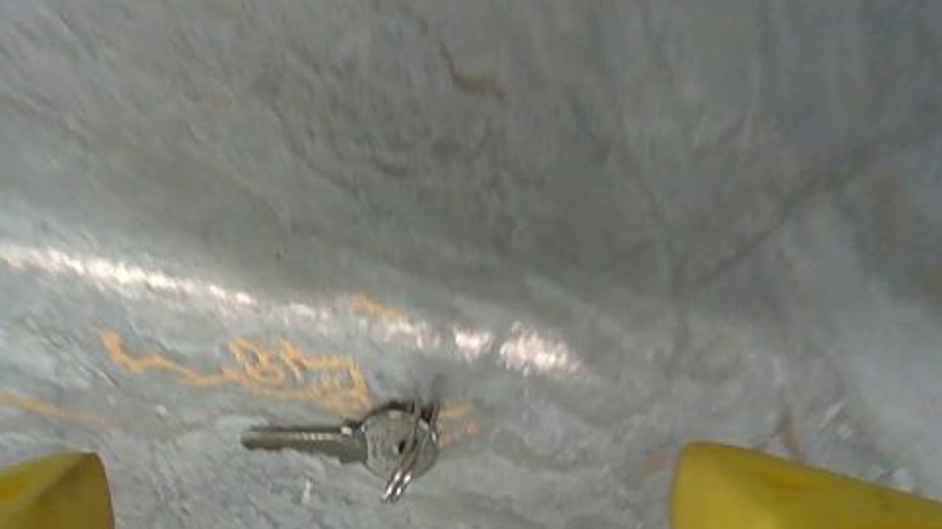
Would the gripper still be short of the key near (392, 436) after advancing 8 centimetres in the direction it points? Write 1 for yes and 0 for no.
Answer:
0
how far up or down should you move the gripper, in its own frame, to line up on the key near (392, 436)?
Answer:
down 3.6 centimetres
